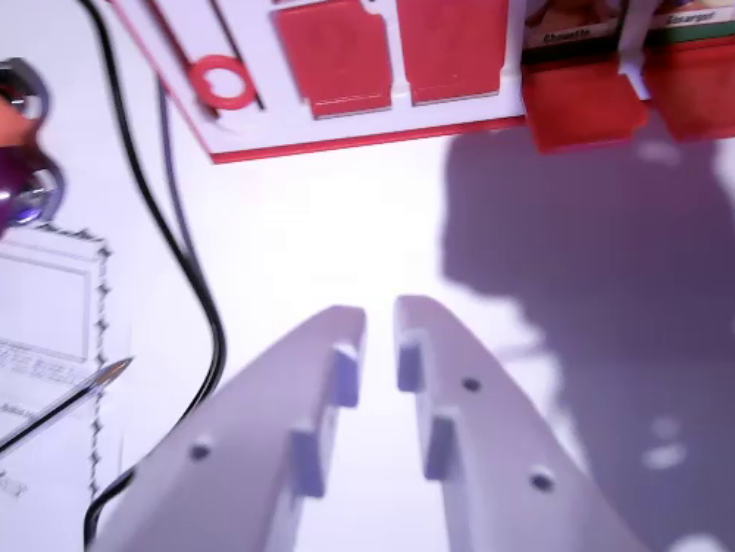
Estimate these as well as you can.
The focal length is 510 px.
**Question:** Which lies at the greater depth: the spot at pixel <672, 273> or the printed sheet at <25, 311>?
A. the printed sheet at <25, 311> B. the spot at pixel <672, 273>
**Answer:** A

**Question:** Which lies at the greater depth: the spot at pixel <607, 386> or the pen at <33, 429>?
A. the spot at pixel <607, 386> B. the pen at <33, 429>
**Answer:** B

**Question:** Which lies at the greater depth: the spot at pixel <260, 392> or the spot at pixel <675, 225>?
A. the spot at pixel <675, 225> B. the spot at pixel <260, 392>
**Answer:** A

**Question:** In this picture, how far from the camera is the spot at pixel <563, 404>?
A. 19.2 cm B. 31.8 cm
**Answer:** A

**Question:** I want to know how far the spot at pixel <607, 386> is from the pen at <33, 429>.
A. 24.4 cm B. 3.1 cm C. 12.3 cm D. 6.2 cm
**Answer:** A

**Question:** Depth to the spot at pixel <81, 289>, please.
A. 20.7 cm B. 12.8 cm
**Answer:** A

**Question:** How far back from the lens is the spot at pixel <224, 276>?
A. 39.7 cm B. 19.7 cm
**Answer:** B

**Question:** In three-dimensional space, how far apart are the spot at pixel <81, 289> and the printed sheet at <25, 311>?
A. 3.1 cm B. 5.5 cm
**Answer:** A

